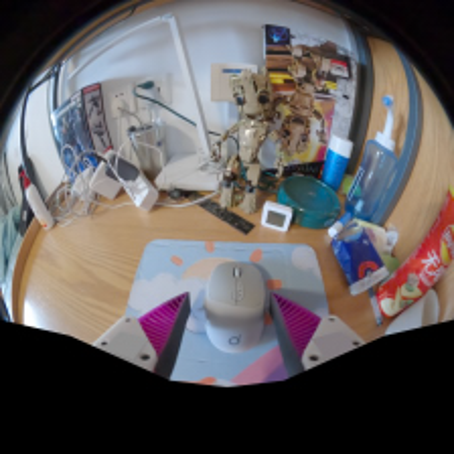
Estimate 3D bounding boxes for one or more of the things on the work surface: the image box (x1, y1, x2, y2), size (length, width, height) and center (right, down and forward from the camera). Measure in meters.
blue plastic packet: [330, 221, 389, 296], [0.111, 0.083, 0.030], [0.203, 0.048, 0.216] m
small white digital clock: [261, 201, 294, 231], [0.047, 0.015, 0.044], [0.075, -0.014, 0.266] m

